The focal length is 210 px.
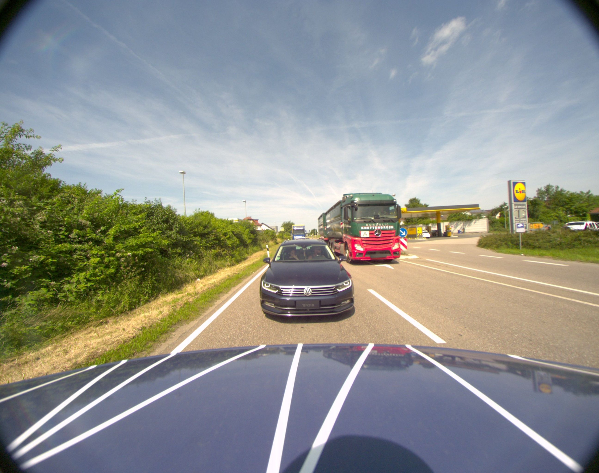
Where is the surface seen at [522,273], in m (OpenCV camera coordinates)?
(8.43, 1.31, 7.99)

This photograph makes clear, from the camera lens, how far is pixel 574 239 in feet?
41.5

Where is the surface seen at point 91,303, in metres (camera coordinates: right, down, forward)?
(-5.62, 1.73, 5.65)

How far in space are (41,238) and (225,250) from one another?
399 inches

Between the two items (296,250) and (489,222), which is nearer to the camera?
(296,250)

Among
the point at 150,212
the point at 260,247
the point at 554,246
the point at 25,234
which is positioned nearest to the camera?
the point at 25,234

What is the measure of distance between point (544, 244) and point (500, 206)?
2385 inches

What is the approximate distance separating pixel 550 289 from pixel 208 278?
41.8 ft

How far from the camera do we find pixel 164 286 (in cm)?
784

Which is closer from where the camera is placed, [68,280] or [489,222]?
[68,280]

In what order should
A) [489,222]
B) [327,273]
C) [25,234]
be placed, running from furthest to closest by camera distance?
[489,222] → [25,234] → [327,273]

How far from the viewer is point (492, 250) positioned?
16.6m

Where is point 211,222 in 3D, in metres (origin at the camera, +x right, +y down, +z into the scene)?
(-6.52, -1.15, 15.30)

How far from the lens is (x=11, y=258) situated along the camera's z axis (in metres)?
4.91

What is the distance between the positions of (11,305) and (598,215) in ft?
145

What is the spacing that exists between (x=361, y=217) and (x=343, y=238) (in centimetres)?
160

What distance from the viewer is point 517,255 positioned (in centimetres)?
1304

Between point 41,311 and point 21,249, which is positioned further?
point 21,249

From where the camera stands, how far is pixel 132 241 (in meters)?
7.25

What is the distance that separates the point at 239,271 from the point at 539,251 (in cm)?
1898

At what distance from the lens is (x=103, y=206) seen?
23.1ft

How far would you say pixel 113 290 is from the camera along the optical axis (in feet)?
20.6

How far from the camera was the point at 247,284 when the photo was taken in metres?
7.71
